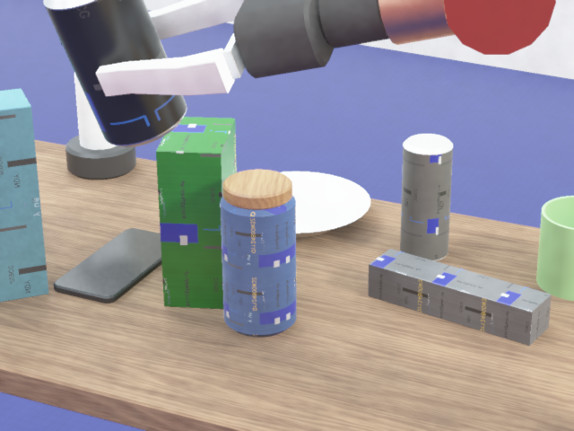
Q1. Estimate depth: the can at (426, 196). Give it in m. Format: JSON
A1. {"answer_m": 1.43}

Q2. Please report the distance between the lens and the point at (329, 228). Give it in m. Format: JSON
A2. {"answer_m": 1.50}

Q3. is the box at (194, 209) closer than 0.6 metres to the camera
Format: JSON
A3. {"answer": false}

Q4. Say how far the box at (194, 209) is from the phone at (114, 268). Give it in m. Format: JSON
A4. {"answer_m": 0.16}

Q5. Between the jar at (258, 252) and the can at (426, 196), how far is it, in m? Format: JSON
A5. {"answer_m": 0.24}

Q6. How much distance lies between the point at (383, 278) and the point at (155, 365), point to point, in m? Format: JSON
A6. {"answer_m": 0.26}

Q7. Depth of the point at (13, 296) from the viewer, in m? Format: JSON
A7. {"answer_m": 1.40}

